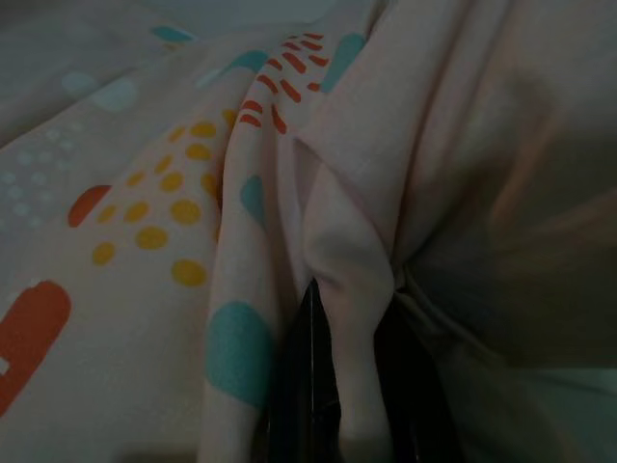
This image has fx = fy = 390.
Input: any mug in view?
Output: No, there's no mug in view.
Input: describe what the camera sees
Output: A dim close-up of pale, patterned fabric bunched into folds, with dark gripper-like parts at the bottom centre.
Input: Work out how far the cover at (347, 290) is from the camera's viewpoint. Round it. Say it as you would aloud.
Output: Seven centimetres
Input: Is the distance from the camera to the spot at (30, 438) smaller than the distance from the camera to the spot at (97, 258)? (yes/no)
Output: Yes
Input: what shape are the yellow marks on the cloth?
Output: They're small rounded, oval dots.
